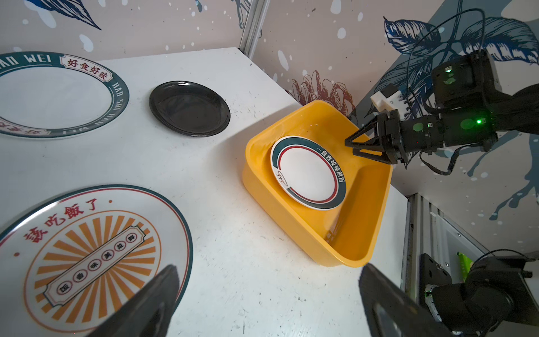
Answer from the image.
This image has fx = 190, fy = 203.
When the yellow plastic bin @ <335, 234> is moved to the black plate @ <188, 107>, does it go right or left in the photo? left
Considering only the vertical axis of the image, is the yellow plastic bin @ <335, 234> down or up from the black plate @ <188, 107>? down
